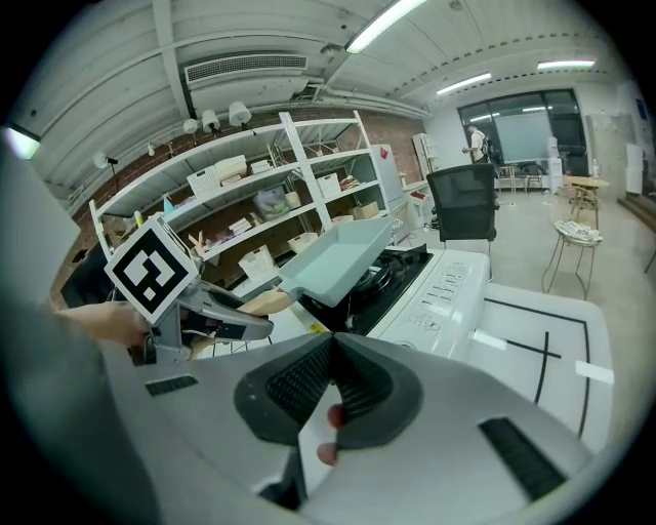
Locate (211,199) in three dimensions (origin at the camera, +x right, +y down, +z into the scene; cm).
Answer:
(-98.7, -48.6, 103.5)

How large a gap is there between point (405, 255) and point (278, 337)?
32.6cm

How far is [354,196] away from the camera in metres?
2.43

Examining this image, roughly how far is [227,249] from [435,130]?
5771mm

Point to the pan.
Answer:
[337,256]

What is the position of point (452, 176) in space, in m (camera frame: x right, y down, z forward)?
(0.853, -0.580, 0.855)

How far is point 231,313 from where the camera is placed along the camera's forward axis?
0.15 m

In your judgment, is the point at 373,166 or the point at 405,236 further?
the point at 405,236

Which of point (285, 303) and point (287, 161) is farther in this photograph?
point (287, 161)

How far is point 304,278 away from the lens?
0.31 meters

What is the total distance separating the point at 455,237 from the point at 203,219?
2.59 metres

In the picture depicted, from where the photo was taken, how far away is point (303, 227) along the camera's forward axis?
2.10 metres

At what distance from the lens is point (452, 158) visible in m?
3.22

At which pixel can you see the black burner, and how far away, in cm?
(395, 270), 26.0 cm

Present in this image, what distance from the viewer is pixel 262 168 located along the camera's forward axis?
116.4cm

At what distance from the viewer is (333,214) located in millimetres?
2320

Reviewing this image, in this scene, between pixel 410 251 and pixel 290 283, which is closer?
pixel 290 283

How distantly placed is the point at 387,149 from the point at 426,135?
2.50 metres

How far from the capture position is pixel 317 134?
5.517 ft
